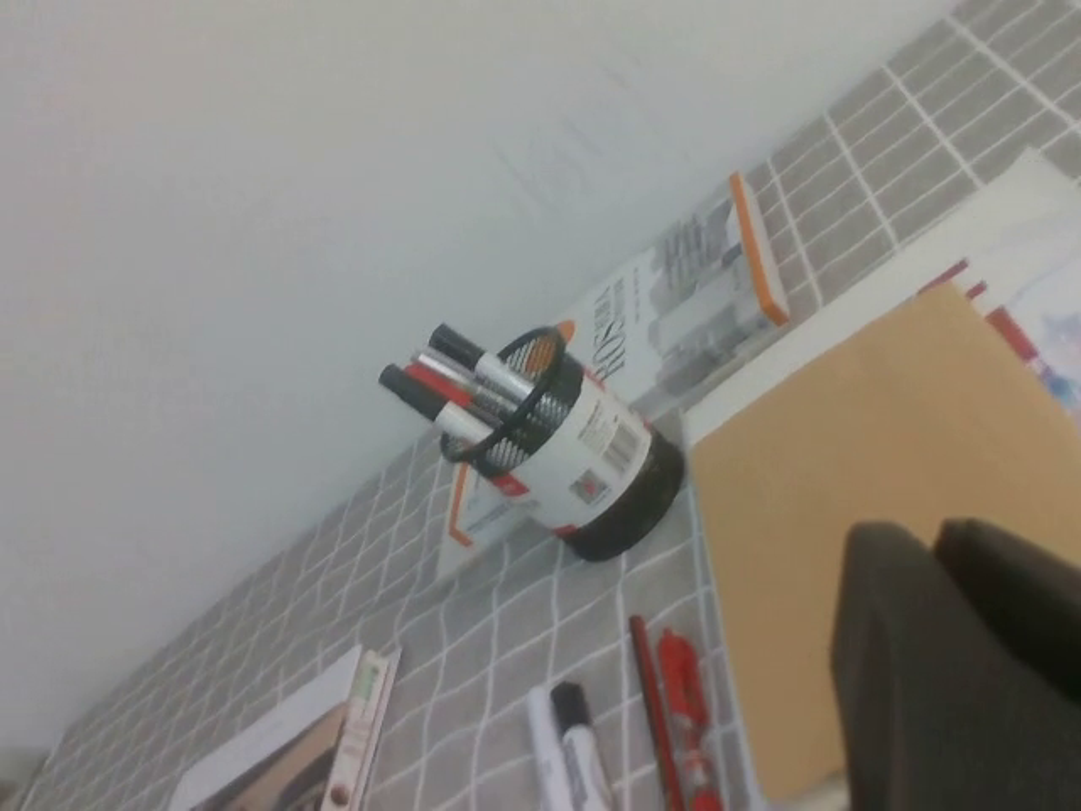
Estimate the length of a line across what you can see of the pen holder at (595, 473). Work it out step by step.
Physical span ≈ 7.5 cm
Edge pixels: (526, 509), (610, 394)
Span in the image = √((610 − 526)² + (509 − 394)²) = 142 px
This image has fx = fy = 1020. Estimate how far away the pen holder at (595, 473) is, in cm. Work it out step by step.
Distance from the camera = focal length × physical span / span in the image = 1020 × 7.5 / 142 = 53.9 cm
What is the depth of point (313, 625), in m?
0.799
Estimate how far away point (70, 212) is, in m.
0.800
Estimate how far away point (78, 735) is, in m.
1.121
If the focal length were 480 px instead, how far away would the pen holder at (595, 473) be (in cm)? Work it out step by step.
Distance from the camera = focal length × physical span / span in the image = 480 × 7.5 / 142 = 25.4 cm
